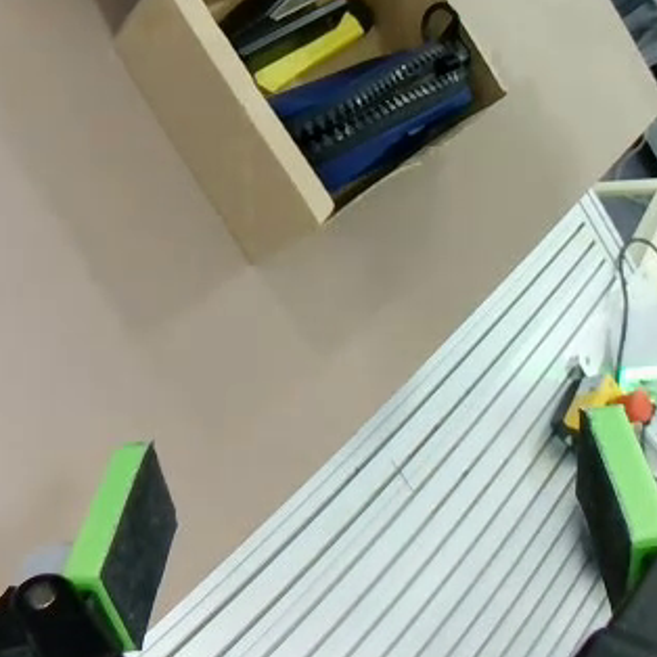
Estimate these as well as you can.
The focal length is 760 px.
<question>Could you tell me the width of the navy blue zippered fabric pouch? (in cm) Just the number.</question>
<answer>7.5</answer>
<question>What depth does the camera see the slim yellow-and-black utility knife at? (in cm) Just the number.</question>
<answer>58.4</answer>
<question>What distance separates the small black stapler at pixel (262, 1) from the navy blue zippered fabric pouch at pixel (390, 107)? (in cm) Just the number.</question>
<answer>14.8</answer>
